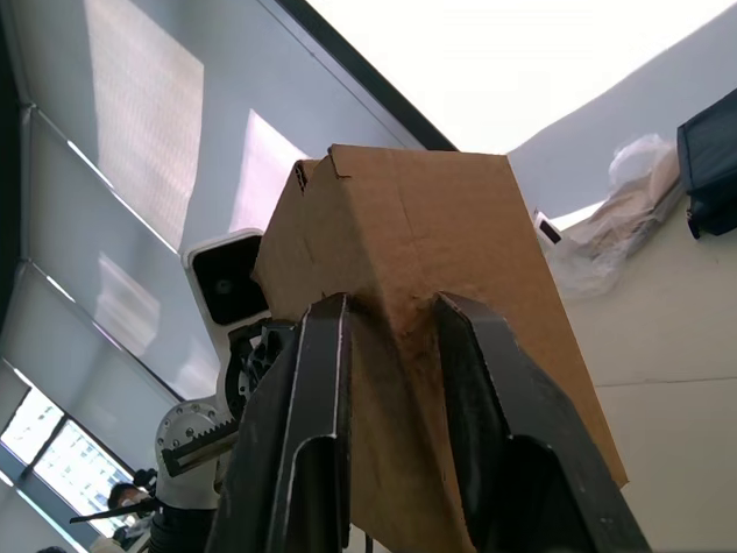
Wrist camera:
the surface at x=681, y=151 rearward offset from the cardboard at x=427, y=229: 15.1 inches
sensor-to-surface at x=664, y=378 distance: 13.5 inches
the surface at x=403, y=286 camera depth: 4.0 inches
